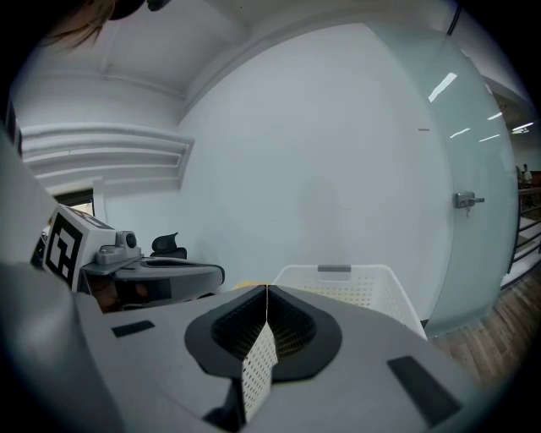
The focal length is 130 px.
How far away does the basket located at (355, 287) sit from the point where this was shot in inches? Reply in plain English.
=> From the viewpoint of this photo, the basket located at (355, 287) is 10.0 inches away.
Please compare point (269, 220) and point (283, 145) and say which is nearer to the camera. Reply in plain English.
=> Point (269, 220) and point (283, 145) differ in depth, and the closer of them is point (283, 145).
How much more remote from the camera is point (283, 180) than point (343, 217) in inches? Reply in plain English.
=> The depth gap between point (343, 217) and the farther point (283, 180) is 4.9 inches.
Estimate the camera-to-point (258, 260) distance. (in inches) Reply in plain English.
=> The range from the camera to point (258, 260) is 40.4 inches.
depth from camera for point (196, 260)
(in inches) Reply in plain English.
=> In this image, the depth of point (196, 260) is roughly 61.1 inches.
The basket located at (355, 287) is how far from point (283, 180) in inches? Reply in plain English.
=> Between point (283, 180) and the basket located at (355, 287), the distance is 27.2 inches.
